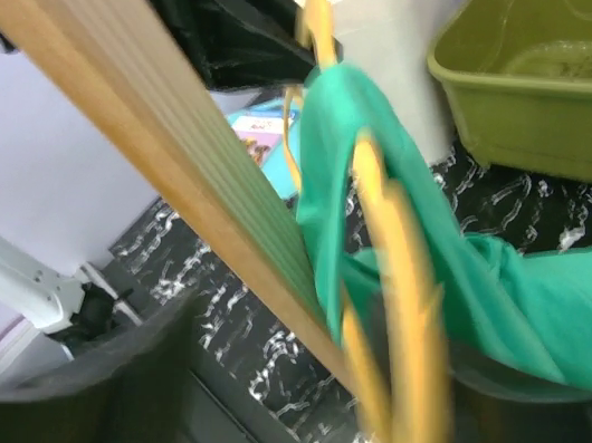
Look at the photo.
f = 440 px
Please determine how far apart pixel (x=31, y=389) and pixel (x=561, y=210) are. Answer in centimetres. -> 57.4 centimetres
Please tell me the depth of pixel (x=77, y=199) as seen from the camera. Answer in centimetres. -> 84.1 centimetres
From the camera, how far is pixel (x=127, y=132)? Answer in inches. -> 4.9 inches
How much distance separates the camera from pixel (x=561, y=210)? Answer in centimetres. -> 51.7 centimetres
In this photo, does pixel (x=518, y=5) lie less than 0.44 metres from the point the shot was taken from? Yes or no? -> no
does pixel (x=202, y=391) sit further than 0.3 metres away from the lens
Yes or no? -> yes
